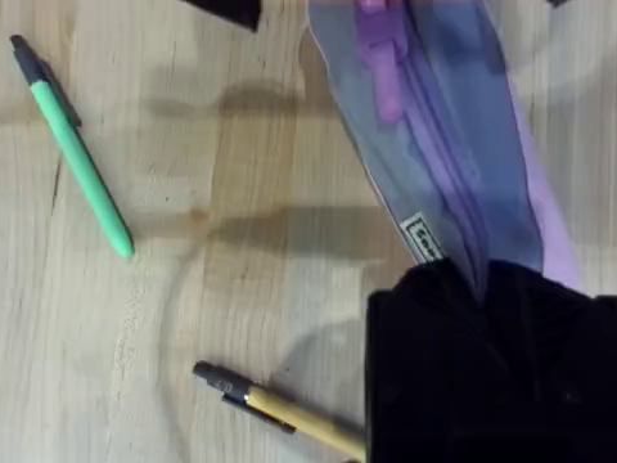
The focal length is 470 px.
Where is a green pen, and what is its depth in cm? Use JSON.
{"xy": [75, 148], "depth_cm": 26.6}
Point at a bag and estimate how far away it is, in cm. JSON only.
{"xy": [445, 142], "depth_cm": 18.5}
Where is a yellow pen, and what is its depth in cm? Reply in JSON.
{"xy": [287, 412], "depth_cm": 25.1}
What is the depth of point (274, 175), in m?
0.271
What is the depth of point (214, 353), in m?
0.262
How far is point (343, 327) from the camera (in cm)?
26.2
